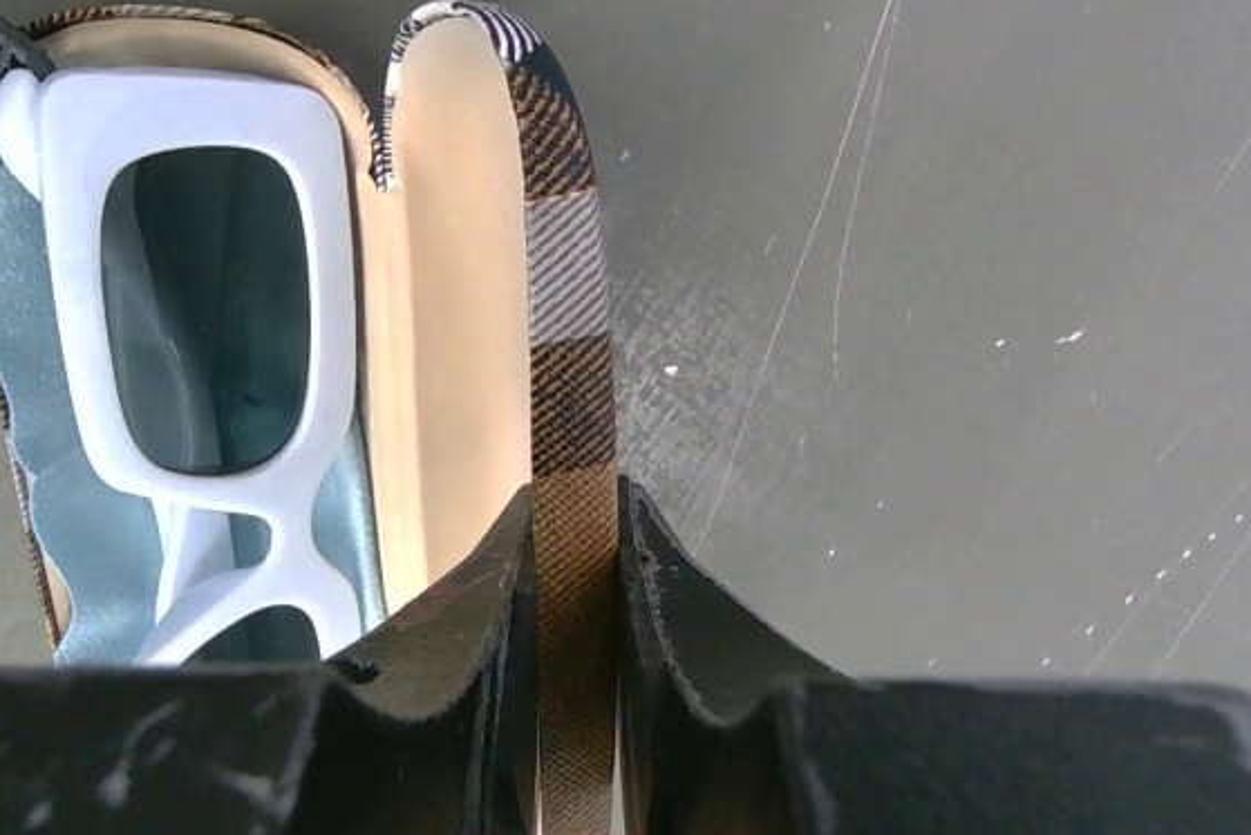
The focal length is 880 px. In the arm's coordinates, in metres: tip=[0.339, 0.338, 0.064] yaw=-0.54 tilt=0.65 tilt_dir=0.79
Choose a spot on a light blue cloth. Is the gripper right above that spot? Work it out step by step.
Light blue cloth: pixel (23, 406)
Going straight down, the gripper lands at: (549, 421)
Gap right in the picture ≈ -0.084 m
Gap up in the picture ≈ 0.020 m
Picture right, in the arm's axes = (cos(yaw), sin(yaw)) = (cos(-0.54), sin(-0.54)) = (0.858, -0.514)
Picture up, in the arm's axes = (-sin(yaw), cos(yaw)) = (0.514, 0.858)
Move = gap right × picture right + gap up × picture up = -0.084 × (0.858, -0.514) + 0.020 × (0.514, 0.858) = (-0.062, 0.060) m
Goal = tip + move = (0.339, 0.338) + (-0.062, 0.060) = (0.277, 0.398) m
Distance to move = √((-0.062)² + 0.060²) = 0.086 m
Lined up (within 0.02 m)? 0.086 ≥ 0.02, so no
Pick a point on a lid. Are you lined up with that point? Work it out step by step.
Lid: pixel (562, 283)
Going straight down, the gripper lands at: (549, 421)
Gap right in the picture ≈ -0.009 m
Gap up in the picture ≈ 0.041 m
Picture right, in the arm's axes = (cos(yaw), sin(yaw)) = (cos(-0.54), sin(-0.54)) = (0.858, -0.514)
Picture up, in the arm's axes = (-sin(yaw), cos(yaw)) = (0.514, 0.858)
Move = gap right × picture right + gap up × picture up = -0.009 × (0.858, -0.514) + 0.041 × (0.514, 0.858) = (0.013, 0.040) m
Goal = tip + move = (0.339, 0.338) + (0.013, 0.040) = (0.352, 0.378) m
Distance to move = √(0.013² + 0.040²) = 0.042 m
Lined up (within 0.02 m)? 0.042 ≥ 0.02, so no
